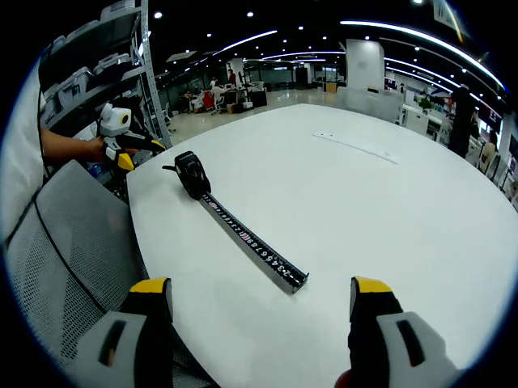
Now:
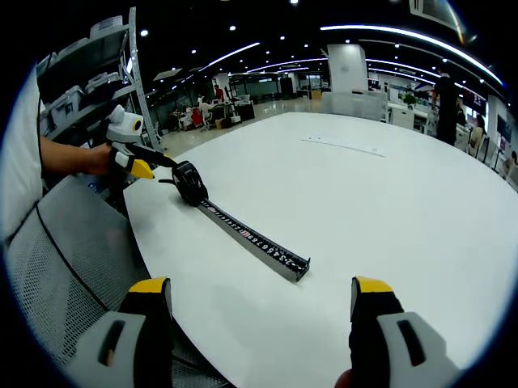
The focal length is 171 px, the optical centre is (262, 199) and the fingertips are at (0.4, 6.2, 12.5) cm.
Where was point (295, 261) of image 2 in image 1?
[293, 273]
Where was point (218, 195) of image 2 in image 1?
[220, 187]
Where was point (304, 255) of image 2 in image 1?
[303, 269]
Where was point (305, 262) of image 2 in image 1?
[303, 276]
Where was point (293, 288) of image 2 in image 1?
[289, 300]
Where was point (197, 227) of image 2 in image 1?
[197, 222]
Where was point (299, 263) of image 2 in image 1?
[297, 276]
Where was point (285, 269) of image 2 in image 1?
[282, 281]
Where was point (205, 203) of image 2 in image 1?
[207, 197]
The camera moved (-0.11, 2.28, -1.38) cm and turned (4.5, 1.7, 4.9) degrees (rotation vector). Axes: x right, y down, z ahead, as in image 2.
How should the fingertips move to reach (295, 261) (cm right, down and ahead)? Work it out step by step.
In image 1: (293, 273)
Lens distortion: too large to triangulate
Depth ≈ 18.9 cm
Right of the camera ≈ 3.9 cm
Down from the camera ≈ 7.3 cm
From the fingertips = (right, down, depth) − fingertips = (3.9, 7.3, 18.9) − (0.4, 6.2, 12.5) = (3.5, 1.1, 6.4) cm
Would closing now pinch that exact spot? no
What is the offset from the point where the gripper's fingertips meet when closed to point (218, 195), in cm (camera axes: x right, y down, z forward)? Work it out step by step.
In image 1: (220, 187)
Lens distortion: small
With the camera's turn undone = (220, 187) rotated by (-4.5, -1.7, -4.9) degrees = (214, 204)
Shift in y = 204 − 195 = 9 px, too small to triangulate
Depth ≈ 35.8 cm
Right of the camera ≈ -9.2 cm
Down from the camera ≈ -1.0 cm
From the fingertips = (right, down, depth) − fingertips = (-9.2, -1.0, 35.8) − (0.4, 6.2, 12.5) = (-9.6, -7.2, 23.3) cm
Would closing now pinch that exact spot? no
